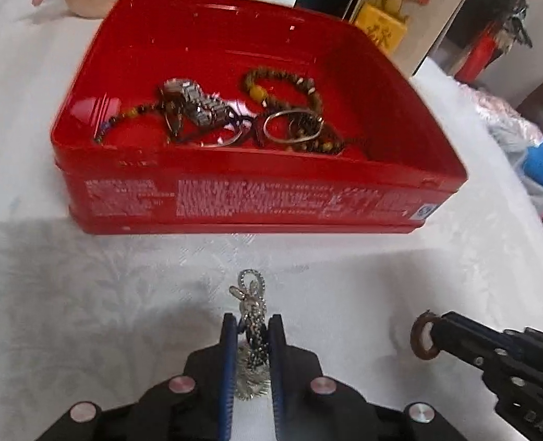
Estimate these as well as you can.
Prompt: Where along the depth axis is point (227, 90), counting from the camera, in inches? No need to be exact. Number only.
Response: 11

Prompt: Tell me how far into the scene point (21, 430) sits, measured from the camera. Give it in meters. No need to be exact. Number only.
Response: 0.09

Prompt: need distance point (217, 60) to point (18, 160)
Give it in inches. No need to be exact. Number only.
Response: 8

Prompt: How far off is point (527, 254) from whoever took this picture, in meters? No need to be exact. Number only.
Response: 0.30

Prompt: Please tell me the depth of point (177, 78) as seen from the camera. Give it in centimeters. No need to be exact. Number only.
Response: 26

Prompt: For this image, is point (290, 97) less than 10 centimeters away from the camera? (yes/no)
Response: no

